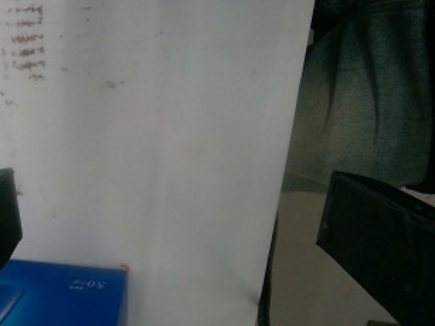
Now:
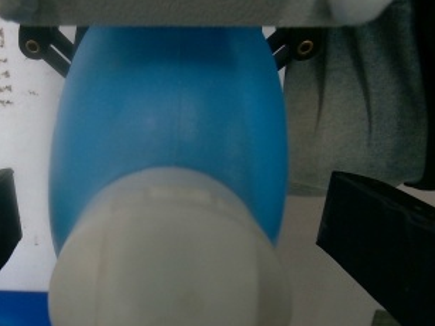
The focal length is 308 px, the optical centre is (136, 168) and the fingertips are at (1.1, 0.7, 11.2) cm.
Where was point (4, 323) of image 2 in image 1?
[21, 288]
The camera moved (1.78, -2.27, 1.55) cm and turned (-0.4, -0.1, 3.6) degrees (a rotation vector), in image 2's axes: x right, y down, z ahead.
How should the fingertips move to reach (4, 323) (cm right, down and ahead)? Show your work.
Same point in image 1: (21, 288)
Lens distortion: small
With the camera's turn undone = (21, 288) rotated by (0.4, 0.1, -3.6) degrees = (30, 292)
Shift in y = 292 − 323 = -31 px
Pixels from centre = 292 − 168 = 124 px
Depth = (focal length × move down − pixels from centre × move ahead) ÷ shift = (308 × (-2.27) − 124 × 1.55) ÷ (-31) = (-699.16 − 192.2) ÷ (-31) = -891.36 ÷ (-31) = 28.8 cm
Right of the camera ≈ -12.4 cm
Down from the camera ≈ 14.8 cm
From the fingertips = (right, down, depth) − fingertips = (-12.4, 14.8, 28.8) − (1.1, 0.7, 11.2) = (-13.5, 14.1, 17.6) cm
Is that point where the fingertips would close? no
